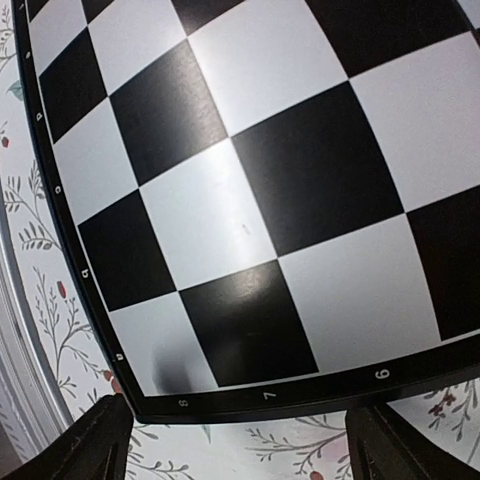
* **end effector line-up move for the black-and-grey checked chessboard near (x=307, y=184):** right 0.6 in, up 2.6 in
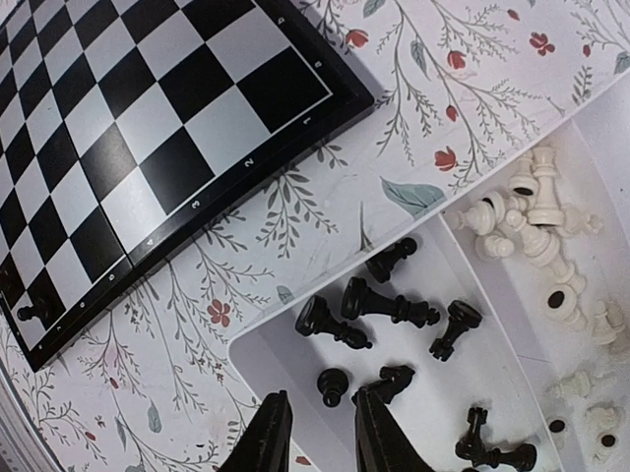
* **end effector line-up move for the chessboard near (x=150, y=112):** left 3.3 in, up 3.1 in
